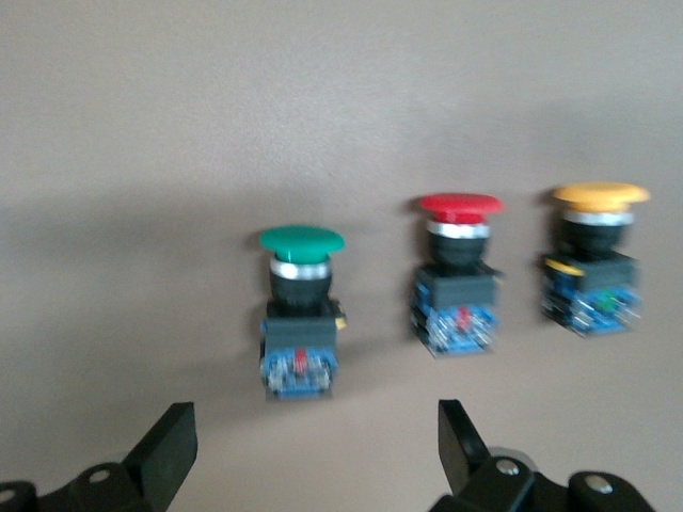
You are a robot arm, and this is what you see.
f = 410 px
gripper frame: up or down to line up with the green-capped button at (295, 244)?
up
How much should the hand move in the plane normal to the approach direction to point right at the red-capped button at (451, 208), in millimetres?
60 right, then 79 up
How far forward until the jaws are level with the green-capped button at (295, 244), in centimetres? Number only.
2.0
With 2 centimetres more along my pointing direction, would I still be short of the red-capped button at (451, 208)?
Yes
